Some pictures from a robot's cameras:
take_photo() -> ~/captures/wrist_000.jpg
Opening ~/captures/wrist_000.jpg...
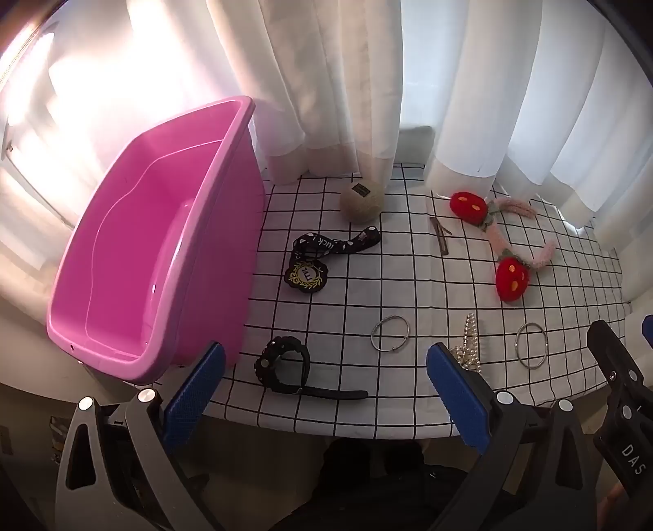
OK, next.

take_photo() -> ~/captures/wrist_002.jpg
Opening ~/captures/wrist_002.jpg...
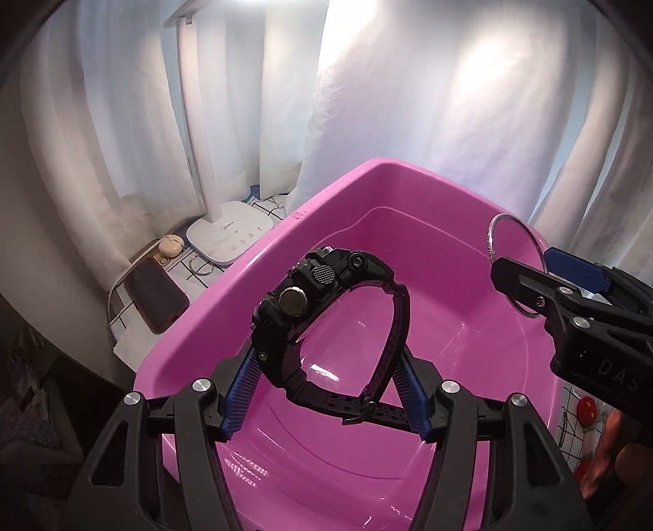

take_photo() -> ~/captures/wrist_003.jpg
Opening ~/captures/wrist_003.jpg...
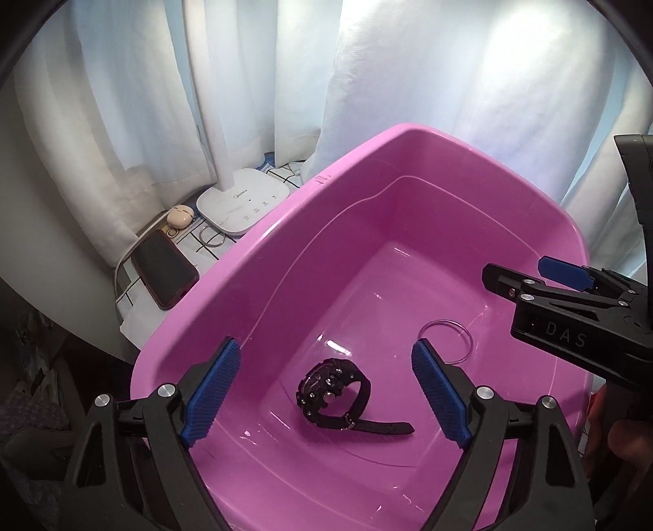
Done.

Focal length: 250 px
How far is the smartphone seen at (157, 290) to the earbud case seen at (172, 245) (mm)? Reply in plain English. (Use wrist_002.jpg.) Straight-line distance, the smartphone seen at (157, 290) to the earbud case seen at (172, 245): 90 millimeters.
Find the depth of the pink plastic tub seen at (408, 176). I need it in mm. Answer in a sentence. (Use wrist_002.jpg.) The pink plastic tub seen at (408, 176) has a depth from the camera of 278 millimeters.
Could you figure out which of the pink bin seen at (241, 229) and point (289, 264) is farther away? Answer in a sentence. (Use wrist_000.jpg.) When the pink bin seen at (241, 229) and point (289, 264) are compared by camera distance, the farther is point (289, 264).
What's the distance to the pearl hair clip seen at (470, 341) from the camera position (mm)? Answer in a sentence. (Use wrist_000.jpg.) The camera's distance to the pearl hair clip seen at (470, 341) comes out to 290 millimeters.
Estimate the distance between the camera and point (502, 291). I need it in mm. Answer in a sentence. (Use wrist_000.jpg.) Seen from the camera, point (502, 291) lies at a depth of 293 millimeters.
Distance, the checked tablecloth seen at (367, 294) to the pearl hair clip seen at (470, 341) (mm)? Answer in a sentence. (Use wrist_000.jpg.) The real-world distance between the checked tablecloth seen at (367, 294) and the pearl hair clip seen at (470, 341) is approximately 159 millimeters.
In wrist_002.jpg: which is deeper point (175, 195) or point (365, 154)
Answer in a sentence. Of point (175, 195) and point (365, 154), the more distant from the viewpoint is point (175, 195).
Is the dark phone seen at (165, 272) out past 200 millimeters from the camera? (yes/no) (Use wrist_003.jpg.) yes
